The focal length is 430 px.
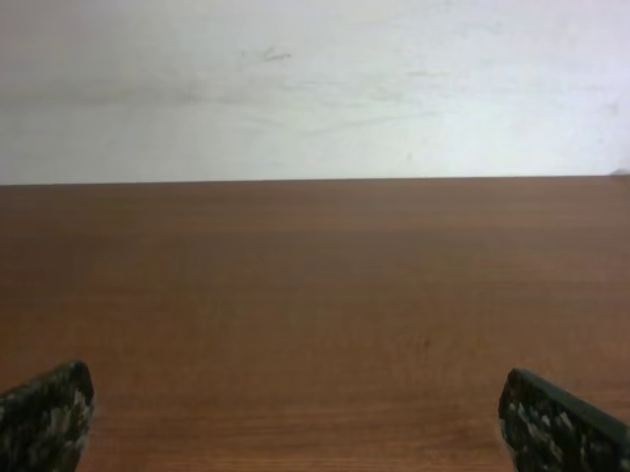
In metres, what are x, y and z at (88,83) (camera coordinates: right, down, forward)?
(-0.303, -0.205, 0.560)

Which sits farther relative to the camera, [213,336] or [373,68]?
[373,68]

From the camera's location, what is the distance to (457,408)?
28.8cm

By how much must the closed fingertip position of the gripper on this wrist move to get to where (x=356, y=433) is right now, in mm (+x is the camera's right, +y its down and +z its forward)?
(30, 93, 177)

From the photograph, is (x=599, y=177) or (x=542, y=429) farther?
(x=599, y=177)

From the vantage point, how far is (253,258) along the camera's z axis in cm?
44.9

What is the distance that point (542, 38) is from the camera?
1.750 feet

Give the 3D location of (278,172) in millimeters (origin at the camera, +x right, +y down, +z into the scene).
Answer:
(-53, -94, 628)

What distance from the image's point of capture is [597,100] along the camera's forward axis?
1.880 ft

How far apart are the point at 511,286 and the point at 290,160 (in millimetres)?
345

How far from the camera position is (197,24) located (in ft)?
1.717

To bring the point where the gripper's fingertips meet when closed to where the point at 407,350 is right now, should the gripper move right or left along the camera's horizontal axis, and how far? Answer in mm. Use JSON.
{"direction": "right", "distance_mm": 75}

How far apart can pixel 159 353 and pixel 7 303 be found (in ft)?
0.583

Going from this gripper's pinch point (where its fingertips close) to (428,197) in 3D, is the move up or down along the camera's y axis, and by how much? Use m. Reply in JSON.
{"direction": "up", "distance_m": 0.086}

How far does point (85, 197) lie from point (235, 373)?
0.412 metres

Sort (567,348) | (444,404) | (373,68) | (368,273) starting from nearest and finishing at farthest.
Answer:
(444,404) < (567,348) < (368,273) < (373,68)

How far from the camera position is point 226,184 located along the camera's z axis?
0.624 m

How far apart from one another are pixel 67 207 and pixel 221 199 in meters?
0.206

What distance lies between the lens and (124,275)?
0.426 meters

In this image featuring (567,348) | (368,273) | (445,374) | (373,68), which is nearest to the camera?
(445,374)

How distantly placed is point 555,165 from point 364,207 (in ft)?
0.992

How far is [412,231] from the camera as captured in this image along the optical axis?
19.59 inches

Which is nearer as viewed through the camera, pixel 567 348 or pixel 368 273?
pixel 567 348

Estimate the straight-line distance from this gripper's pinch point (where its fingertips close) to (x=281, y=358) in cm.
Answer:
24.3

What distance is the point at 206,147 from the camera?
607 mm

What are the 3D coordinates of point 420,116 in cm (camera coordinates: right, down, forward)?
(14.4, -16.4, 58.4)

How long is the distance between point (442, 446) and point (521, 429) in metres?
0.199
